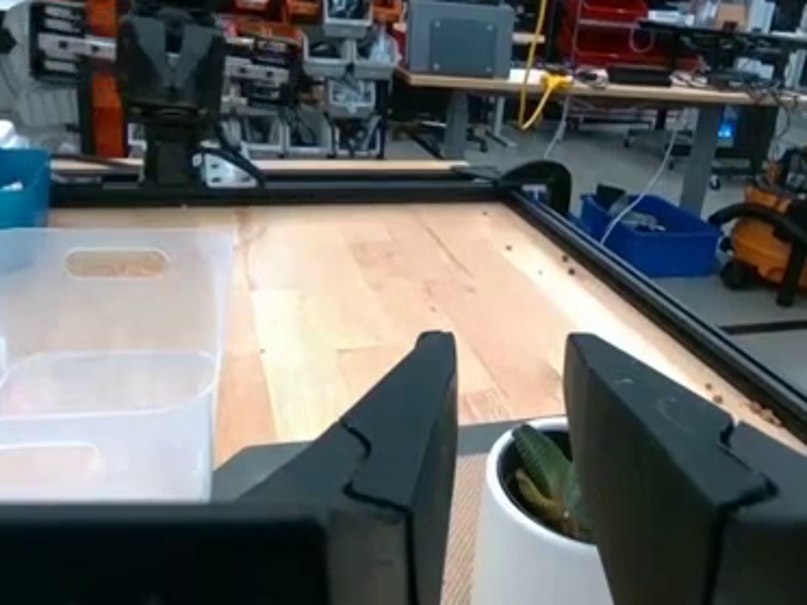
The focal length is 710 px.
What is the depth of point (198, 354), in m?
0.45
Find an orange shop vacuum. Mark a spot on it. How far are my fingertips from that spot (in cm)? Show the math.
Where the fingertips would meet: pixel (512, 360), depth ≈ 10.9 cm
Orange shop vacuum: pixel (799, 215), depth ≈ 263.6 cm
Ahead = object depth − fingertip depth = 263.6 − 10.9 = 252.7 cm
Right of the fingertips ≈ 132.6 cm
Down from the fingertips ≈ -11.2 cm
Total distance = √(ahead² + right² + down²) = √(252.7² + 132.6² + (-11.2)²) = 285.6 cm
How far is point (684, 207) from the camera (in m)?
3.35
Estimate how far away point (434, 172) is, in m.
0.86
